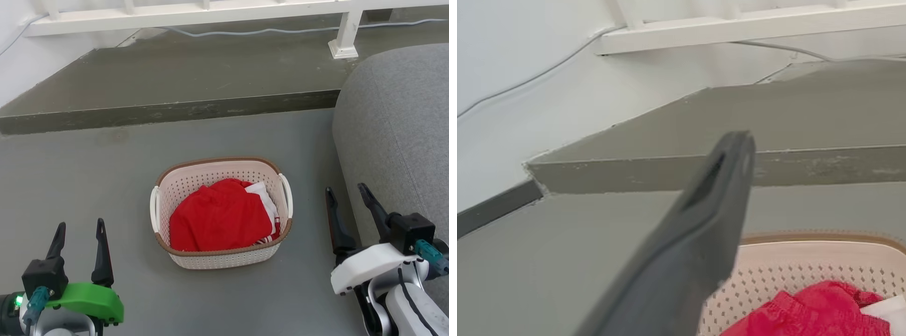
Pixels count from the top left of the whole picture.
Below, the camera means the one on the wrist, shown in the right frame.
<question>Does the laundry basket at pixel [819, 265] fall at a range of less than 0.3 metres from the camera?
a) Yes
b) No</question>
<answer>b)</answer>
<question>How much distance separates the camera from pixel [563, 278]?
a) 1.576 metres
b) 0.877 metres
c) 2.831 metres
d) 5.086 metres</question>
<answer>b)</answer>
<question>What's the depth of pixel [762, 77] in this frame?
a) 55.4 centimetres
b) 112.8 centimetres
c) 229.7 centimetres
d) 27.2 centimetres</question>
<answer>b)</answer>
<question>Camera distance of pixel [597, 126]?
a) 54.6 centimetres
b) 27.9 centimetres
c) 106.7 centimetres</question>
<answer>c)</answer>
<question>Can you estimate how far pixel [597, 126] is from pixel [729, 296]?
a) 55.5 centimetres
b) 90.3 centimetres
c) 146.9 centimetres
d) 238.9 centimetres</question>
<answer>a)</answer>
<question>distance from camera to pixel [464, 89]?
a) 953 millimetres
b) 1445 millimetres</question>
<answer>a)</answer>
